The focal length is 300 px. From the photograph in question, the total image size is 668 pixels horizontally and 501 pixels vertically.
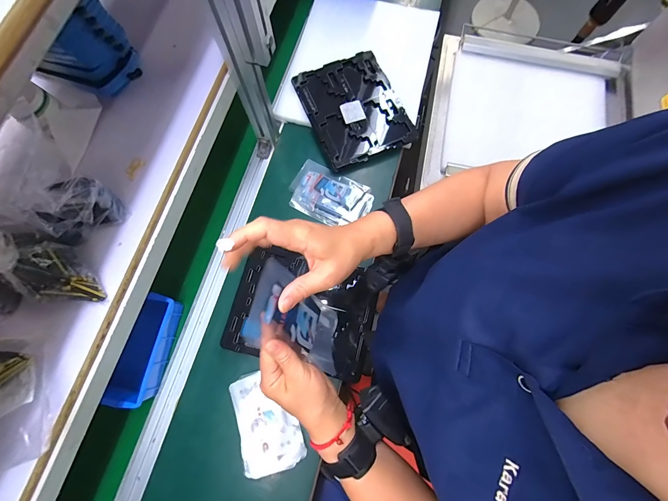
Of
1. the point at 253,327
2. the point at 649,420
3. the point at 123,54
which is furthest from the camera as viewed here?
the point at 123,54

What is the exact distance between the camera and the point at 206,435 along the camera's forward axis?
59.3cm

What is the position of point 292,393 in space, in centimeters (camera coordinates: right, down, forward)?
(-4.4, 15.2, 32.2)

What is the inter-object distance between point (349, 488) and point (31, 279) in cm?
43.9

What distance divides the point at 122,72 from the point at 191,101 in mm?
114

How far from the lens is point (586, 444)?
16.6 centimetres

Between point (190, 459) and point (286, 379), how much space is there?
420 millimetres

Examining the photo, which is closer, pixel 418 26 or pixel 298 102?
pixel 298 102

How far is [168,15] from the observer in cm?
48.3

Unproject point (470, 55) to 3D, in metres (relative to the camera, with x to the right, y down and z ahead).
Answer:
(0.369, -0.529, 0.819)

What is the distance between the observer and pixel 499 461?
0.210 meters

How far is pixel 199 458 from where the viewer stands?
0.577 metres

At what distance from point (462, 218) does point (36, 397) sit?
0.559m

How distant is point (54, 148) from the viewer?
17.21 inches

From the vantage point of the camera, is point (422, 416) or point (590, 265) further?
point (422, 416)

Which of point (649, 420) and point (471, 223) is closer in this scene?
point (649, 420)

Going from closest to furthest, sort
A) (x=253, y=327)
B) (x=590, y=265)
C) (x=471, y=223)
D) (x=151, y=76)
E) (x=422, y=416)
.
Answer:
1. (x=590, y=265)
2. (x=422, y=416)
3. (x=253, y=327)
4. (x=471, y=223)
5. (x=151, y=76)

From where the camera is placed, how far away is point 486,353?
237mm

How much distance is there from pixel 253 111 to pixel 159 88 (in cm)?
16.6

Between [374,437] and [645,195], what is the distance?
0.331 m

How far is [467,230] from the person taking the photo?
15.06 inches

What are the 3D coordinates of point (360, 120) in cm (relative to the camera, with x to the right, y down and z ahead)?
(6.2, -30.9, 71.9)

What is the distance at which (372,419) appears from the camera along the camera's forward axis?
1.139 ft
